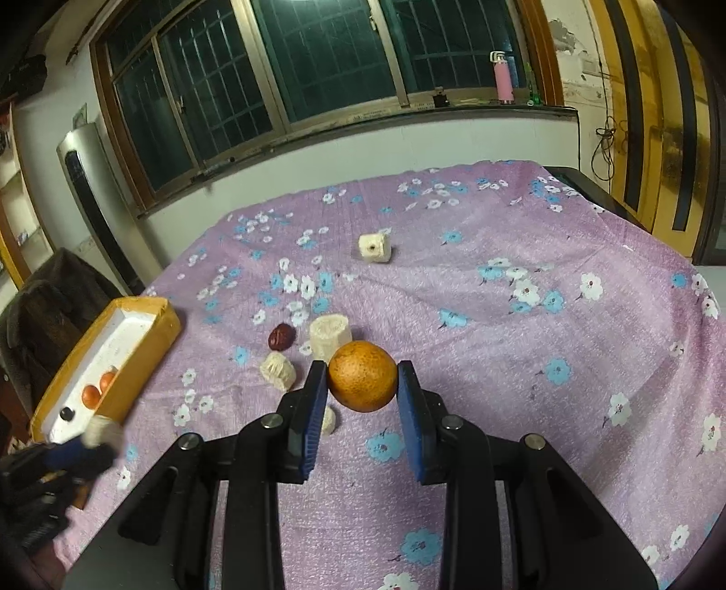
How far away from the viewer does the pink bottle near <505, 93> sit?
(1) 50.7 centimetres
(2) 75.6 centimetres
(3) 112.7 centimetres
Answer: 2
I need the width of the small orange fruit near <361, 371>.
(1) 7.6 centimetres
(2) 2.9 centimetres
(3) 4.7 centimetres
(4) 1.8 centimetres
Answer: 2
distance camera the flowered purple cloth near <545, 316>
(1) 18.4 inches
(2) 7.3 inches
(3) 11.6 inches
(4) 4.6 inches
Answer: 2
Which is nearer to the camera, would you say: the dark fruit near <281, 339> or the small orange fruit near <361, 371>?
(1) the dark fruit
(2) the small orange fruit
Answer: 2
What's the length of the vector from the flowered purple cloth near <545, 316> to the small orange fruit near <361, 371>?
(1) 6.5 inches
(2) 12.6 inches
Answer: 1
